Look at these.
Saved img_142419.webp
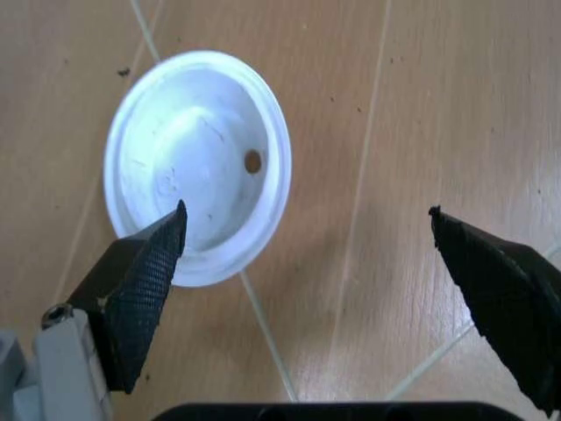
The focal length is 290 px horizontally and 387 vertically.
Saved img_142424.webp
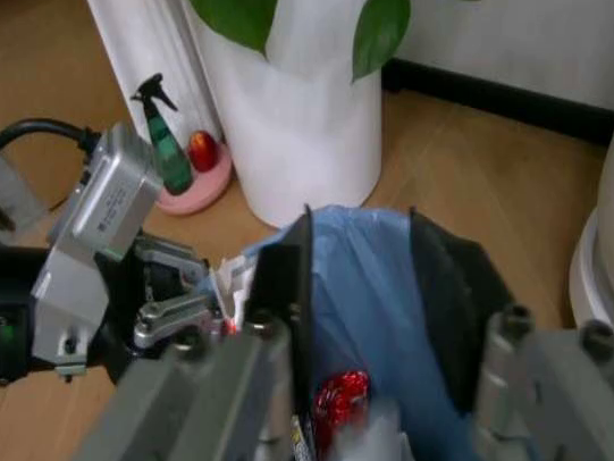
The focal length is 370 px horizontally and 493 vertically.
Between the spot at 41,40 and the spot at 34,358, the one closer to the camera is the spot at 34,358.
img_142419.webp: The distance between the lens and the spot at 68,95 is 169 mm.
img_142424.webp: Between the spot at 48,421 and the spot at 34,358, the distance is 622 mm.
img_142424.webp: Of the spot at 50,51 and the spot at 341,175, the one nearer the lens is the spot at 341,175.
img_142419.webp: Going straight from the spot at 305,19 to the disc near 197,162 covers 102 mm.
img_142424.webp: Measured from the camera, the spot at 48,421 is 668 mm away.
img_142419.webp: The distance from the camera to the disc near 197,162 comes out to 163 mm.
